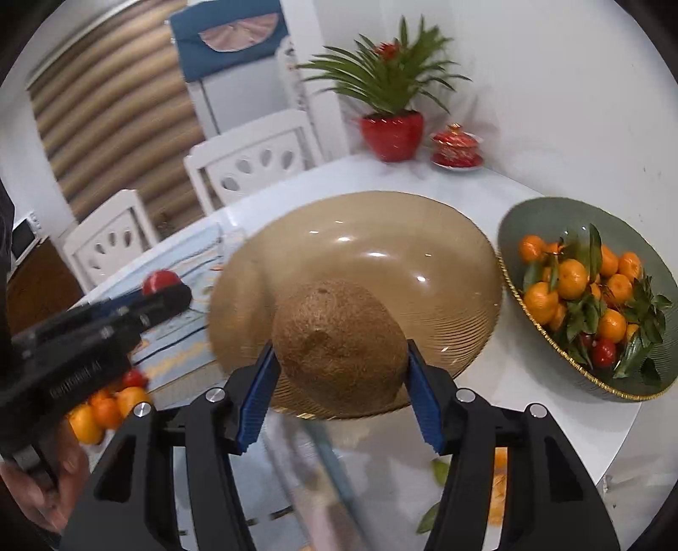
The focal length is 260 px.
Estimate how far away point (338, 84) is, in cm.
50.4
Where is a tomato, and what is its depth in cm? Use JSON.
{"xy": [161, 282], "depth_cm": 13.2}
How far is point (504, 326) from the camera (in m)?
0.222
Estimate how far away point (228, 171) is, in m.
0.630
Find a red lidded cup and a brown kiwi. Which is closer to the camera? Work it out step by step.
Red lidded cup: pixel (458, 146), depth ≈ 41.9 cm
Brown kiwi: pixel (339, 346), depth ≈ 8.8 cm
Comparison: 8.8 < 41.9
Answer: brown kiwi
